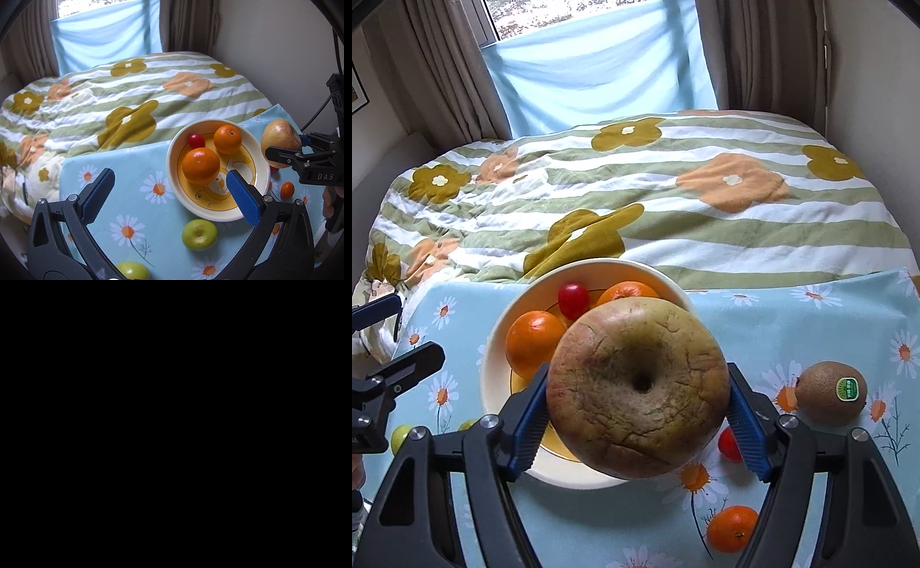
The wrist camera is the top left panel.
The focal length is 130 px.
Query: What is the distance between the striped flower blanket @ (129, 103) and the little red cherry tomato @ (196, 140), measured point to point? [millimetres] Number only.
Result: 484
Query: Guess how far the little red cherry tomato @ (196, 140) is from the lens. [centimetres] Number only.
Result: 24.4
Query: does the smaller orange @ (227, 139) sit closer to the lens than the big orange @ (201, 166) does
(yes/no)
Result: no
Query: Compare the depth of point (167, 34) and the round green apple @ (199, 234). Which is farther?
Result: point (167, 34)
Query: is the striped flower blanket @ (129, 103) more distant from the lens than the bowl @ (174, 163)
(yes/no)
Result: yes
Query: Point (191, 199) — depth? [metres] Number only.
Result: 0.195
